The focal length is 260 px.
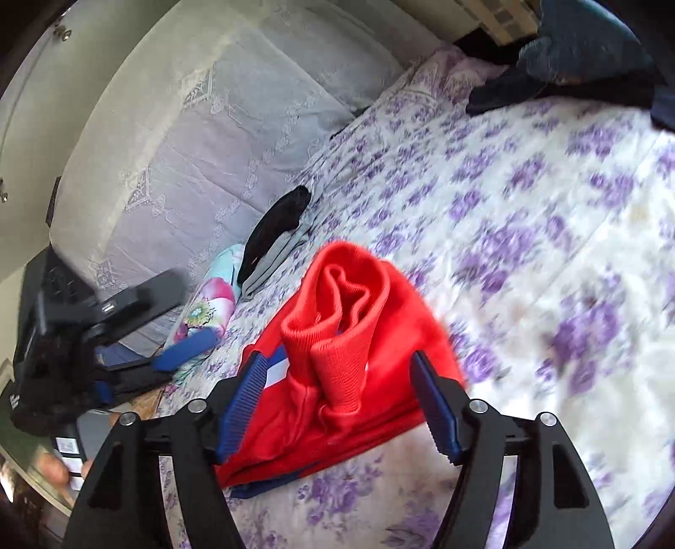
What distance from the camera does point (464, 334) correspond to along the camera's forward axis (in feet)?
0.470

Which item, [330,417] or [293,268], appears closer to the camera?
[330,417]

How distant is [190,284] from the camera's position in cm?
94.3

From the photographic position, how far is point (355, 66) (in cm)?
57.6

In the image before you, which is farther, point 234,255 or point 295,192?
point 234,255

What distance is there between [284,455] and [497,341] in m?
0.142

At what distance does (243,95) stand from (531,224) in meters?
0.856

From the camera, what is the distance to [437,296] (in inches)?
7.23

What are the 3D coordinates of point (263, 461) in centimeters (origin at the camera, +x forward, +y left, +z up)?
(13.4, 4.9, -11.1)

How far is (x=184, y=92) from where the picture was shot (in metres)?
0.599

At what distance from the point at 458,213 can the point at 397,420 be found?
0.197m

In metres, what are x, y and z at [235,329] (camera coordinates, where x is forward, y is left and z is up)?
(0.556, 0.236, -0.095)

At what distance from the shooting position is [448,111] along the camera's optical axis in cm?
50.1

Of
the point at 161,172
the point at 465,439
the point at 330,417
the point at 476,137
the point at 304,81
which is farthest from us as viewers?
the point at 161,172

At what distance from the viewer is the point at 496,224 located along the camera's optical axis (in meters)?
0.178

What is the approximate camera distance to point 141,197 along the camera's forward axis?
747 mm

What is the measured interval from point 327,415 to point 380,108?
766mm
